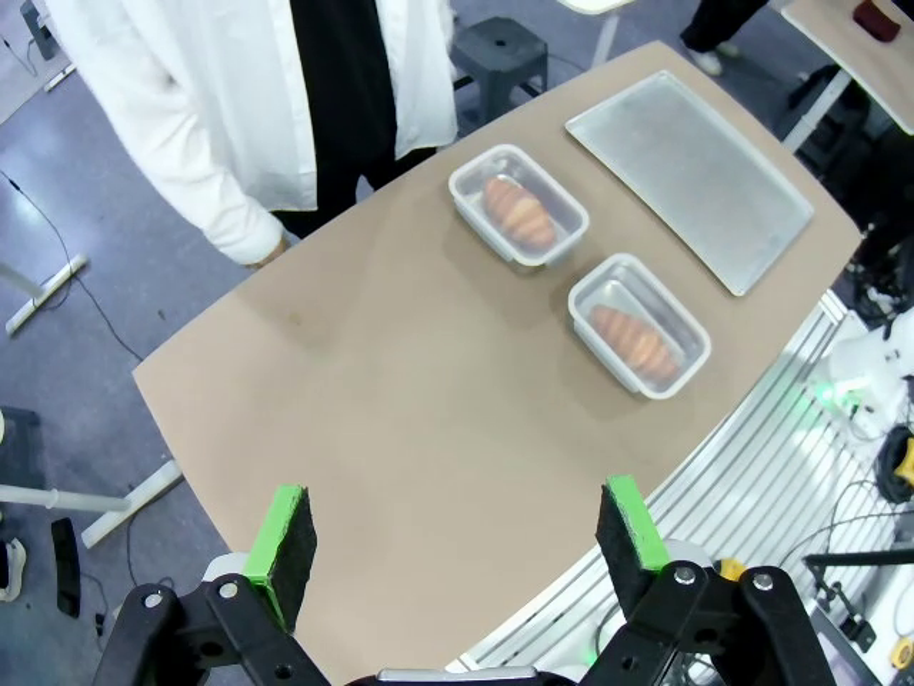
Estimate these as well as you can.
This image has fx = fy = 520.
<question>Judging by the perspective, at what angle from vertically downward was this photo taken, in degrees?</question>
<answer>approximately 18 degrees</answer>
